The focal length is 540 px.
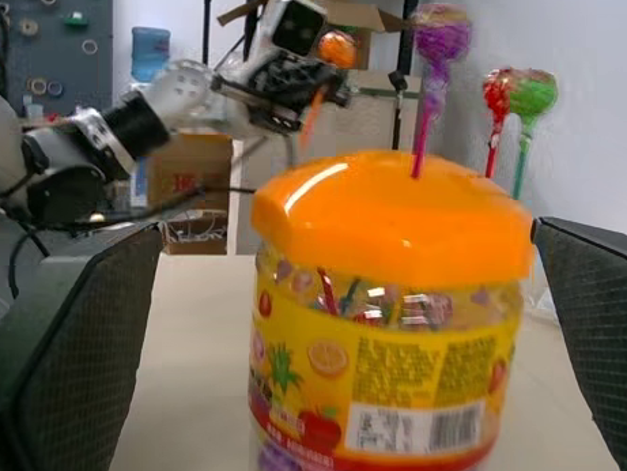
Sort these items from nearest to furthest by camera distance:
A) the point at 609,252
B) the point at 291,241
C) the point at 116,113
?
the point at 609,252, the point at 291,241, the point at 116,113

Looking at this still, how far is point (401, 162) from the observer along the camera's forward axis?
25.5 centimetres

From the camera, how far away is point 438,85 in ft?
0.774

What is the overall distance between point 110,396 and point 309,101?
1.261 feet

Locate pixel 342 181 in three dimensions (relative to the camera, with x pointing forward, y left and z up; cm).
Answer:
(24.5, -1.3, 2.5)

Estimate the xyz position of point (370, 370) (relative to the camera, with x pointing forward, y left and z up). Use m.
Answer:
(0.234, -0.025, -0.058)

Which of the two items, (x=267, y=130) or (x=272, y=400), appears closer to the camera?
(x=272, y=400)

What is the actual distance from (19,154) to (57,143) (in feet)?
0.108

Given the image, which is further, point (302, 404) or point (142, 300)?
point (302, 404)

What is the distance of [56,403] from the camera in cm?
6.4

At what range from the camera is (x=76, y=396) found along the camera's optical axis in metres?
0.068

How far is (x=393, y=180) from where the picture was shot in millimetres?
241

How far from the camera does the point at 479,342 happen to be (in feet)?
0.785

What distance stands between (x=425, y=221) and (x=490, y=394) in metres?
0.095

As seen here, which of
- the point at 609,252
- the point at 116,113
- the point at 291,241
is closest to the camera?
the point at 609,252

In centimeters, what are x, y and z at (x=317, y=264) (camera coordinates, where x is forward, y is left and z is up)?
(23.3, -0.2, -1.2)

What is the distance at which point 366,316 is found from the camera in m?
0.229

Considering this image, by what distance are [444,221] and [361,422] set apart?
96 mm

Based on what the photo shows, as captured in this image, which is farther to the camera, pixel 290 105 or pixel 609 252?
pixel 290 105

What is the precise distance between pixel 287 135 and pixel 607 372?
40.3 cm

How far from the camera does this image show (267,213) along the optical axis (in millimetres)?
261

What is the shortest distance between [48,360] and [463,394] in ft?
0.708

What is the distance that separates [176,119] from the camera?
44.1cm
